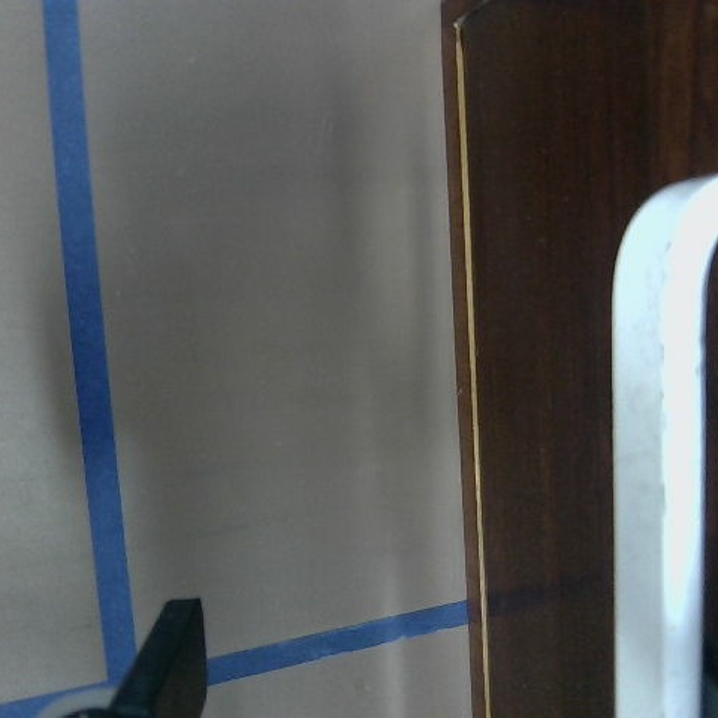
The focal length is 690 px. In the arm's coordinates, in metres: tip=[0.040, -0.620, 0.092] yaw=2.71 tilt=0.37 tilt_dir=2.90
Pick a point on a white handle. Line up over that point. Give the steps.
White handle: pixel (670, 240)
Where the gripper would land: (299, 511)
Gap right in the picture ≈ 0.029 m
Gap up in the picture ≈ 0.080 m
Picture right, in the arm's axes = (cos(yaw), sin(yaw)) = (cos(2.71), sin(2.71)) = (-0.908, 0.418)
Picture up, in the arm's axes = (-sin(yaw), cos(yaw)) = (-0.418, -0.908)
Move = gap right · picture right + gap up · picture up = 0.029 · (-0.908, 0.418) + 0.080 · (-0.418, -0.908) = (-0.060, -0.061) m
Target = tip + move = (0.040, -0.620) + (-0.060, -0.061) = (-0.020, -0.681) m
Length of the move = √((-0.060)² + (-0.061)²) = 0.086 m
Already lined up (within 0.02 m)? 0.086 ≥ 0.02, so no
